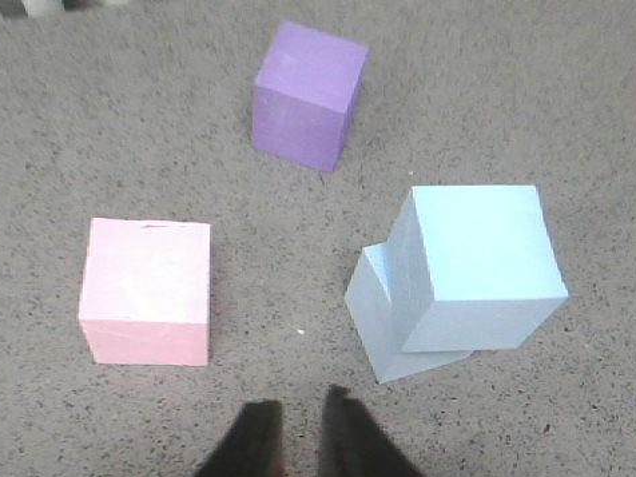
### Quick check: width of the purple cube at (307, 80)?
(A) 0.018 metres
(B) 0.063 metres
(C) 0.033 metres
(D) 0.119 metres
B

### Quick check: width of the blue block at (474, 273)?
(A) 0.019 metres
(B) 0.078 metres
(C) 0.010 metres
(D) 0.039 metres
B

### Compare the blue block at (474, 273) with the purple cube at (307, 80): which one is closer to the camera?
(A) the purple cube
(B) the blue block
B

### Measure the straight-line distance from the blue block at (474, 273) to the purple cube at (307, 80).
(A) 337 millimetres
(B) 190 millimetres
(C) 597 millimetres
B

